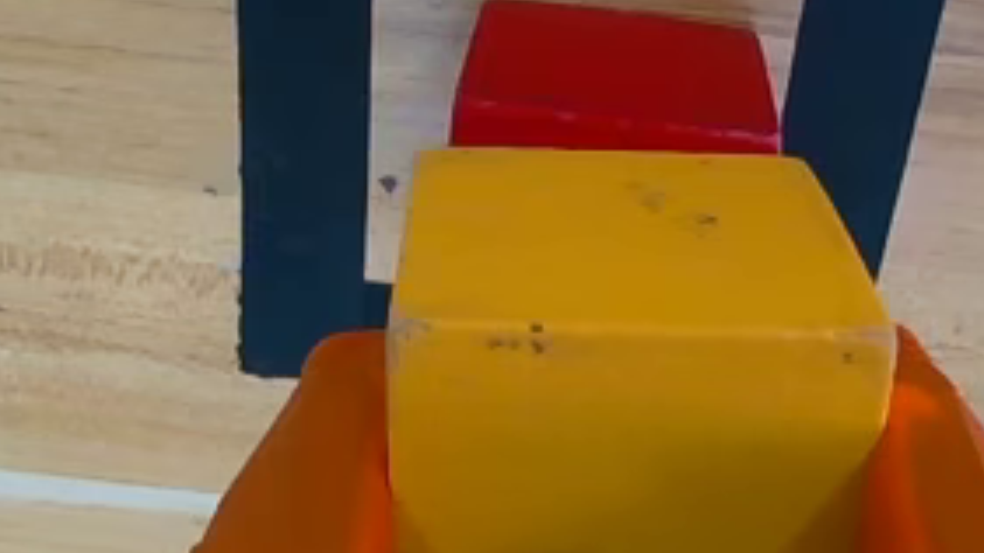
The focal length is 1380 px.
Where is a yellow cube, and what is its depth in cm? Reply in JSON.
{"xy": [642, 341], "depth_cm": 11.5}
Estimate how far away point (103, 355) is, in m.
0.233
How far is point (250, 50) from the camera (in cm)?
20.5
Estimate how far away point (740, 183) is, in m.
0.138
